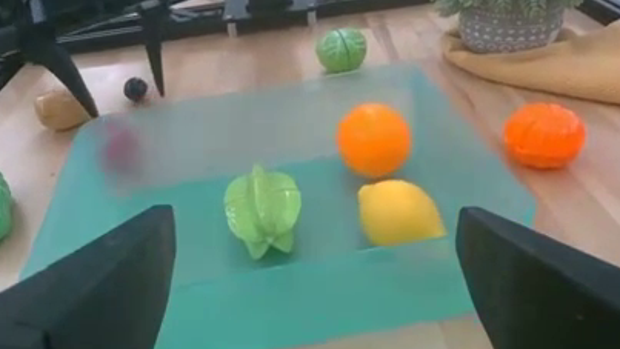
So if I just push forward from here, do I pass within 1.9 inches of the yellow lemon?
Answer: No.
For alignment with the orange seen at x=374, y=140, would you move the gripper left or right?
Answer: Looks like right.
which way to nudge the arm for the tan cloth seen at x=600, y=66, left or right
Answer: Should be right.
How far is it, along the gripper's heading, from the fingertips to the tan cloth seen at x=600, y=66? Give it in inches.
Answer: Approximately 12.7 inches.
